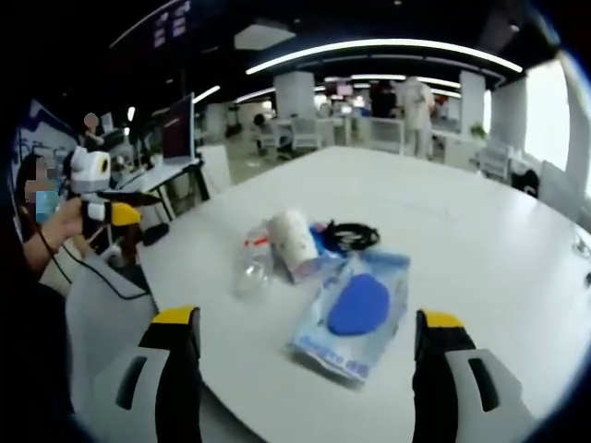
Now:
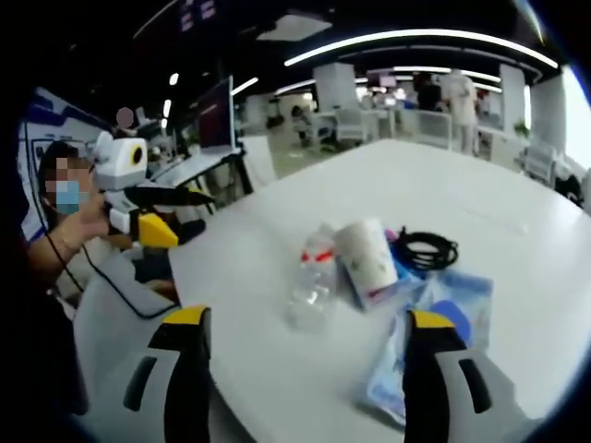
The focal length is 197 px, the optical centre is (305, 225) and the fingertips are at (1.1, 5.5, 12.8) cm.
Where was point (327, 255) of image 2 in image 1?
[263, 241]
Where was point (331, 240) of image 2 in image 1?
[265, 229]
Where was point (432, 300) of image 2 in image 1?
[353, 273]
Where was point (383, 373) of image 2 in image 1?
[309, 328]
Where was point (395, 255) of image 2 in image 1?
[323, 241]
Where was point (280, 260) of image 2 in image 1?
[230, 250]
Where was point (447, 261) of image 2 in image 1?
[368, 243]
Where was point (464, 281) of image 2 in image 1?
[382, 258]
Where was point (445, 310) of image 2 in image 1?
[364, 280]
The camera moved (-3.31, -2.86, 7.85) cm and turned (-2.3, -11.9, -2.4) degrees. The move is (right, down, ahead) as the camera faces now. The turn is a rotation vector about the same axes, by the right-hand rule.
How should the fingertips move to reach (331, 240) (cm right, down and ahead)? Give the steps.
Match in image 1: (265, 229)
Lens distortion: small
With the camera's turn undone = (265, 229) rotated by (2.3, 11.9, 2.4) degrees = (306, 220)
Shift in x = 306 - 331 = -25 px
Pixels from centre = 306 - 305 = 1 px
Depth = (focal length * move right - pixels from centre * move ahead) / shift = (197 * (-3.31) - 1 * 7.85) / (-25) = (-652.07 - 7.85) / (-25) = -659.92 / (-25) = 26.4 cm
Right of the camera = (x - centre x) * depth / focal length = (331 - 305) * 26.4 / 197 = 3.5 cm
Down from the camera = (y - centre y) * depth / focal length = (240 - 225) * 26.4 / 197 = 2.0 cm
From the fingertips = (right, down, depth) - fingertips = (3.5, 2.0, 26.4) - (1.1, 5.5, 12.8) = (2.4, -3.5, 13.6) cm
Between the fingers? no
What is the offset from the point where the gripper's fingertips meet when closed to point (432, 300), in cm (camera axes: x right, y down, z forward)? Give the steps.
Match in image 1: (353, 273)
Lens distortion: too large to triangulate
Depth by eye ~ 20.6 cm
Right of the camera ~ 16.9 cm
Down from the camera ~ 9.9 cm
From the fingertips = (right, down, depth) - fingertips = (16.9, 9.9, 20.6) - (1.1, 5.5, 12.8) = (15.8, 4.4, 7.8) cm
Between the fingers? no
